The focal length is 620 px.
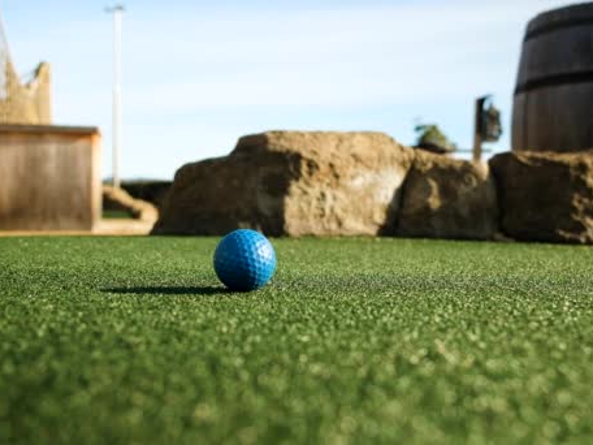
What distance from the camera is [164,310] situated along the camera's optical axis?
228cm

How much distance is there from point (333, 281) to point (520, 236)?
4485mm

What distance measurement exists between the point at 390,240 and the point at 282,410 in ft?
18.2

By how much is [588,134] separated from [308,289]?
21.5ft

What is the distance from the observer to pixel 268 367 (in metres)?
1.52

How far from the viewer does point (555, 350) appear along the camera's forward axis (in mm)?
1732

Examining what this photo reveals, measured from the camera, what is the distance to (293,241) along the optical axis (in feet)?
20.6

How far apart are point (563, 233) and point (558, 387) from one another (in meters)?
5.83

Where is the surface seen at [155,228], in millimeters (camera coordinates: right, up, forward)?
(-1697, -71, 7484)

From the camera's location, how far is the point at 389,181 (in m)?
7.43

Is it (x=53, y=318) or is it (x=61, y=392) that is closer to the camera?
(x=61, y=392)

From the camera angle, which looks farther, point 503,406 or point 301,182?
point 301,182

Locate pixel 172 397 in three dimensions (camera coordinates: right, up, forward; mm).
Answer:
(-260, -367, 1304)

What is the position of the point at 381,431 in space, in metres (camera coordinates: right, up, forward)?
(0.16, -0.39, 1.16)

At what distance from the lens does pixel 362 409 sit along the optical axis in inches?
49.7

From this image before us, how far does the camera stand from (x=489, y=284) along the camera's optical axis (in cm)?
324

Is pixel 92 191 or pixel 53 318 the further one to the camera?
pixel 92 191

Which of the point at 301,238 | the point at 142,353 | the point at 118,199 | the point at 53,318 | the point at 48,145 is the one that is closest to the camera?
the point at 142,353

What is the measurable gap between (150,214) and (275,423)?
1280 centimetres

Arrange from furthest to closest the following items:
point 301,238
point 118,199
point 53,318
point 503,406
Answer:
1. point 118,199
2. point 301,238
3. point 53,318
4. point 503,406

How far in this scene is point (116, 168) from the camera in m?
17.5

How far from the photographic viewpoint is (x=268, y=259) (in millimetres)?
2915

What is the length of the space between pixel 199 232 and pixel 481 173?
3438 mm
